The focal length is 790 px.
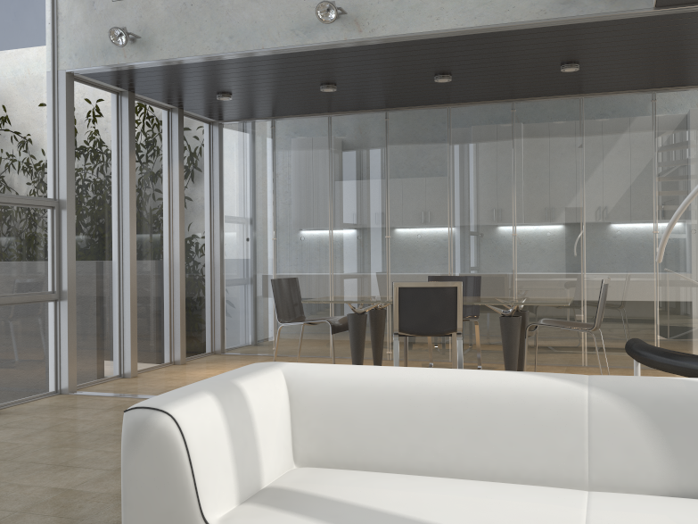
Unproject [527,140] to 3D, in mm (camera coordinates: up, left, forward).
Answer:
(1230, -1806, 8045)

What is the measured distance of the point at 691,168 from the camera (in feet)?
24.9

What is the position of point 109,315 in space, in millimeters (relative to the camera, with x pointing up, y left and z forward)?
(-494, 2219, 7270)

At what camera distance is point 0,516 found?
11.3 feet

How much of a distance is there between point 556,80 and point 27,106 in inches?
180

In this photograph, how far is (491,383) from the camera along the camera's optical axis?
2727mm

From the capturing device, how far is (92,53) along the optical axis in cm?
643

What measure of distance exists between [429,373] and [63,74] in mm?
4951

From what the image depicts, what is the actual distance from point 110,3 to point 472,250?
13.9 ft

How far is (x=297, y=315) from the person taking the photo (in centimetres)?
759

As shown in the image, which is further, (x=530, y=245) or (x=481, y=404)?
(x=530, y=245)

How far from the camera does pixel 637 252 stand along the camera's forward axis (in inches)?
305

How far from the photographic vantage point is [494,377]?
276 centimetres

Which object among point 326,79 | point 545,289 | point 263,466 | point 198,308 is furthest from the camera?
point 198,308

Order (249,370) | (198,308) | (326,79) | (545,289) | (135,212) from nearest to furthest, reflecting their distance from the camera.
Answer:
(249,370) < (326,79) < (135,212) < (545,289) < (198,308)

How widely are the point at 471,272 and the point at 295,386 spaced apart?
218 inches

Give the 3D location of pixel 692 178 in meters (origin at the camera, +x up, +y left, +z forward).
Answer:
(0.79, -3.26, 7.59)

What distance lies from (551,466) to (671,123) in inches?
233

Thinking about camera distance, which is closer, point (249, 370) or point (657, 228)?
point (249, 370)

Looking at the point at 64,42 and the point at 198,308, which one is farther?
the point at 198,308

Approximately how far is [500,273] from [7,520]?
5.72 meters

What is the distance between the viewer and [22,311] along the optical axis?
618cm

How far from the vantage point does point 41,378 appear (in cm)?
639
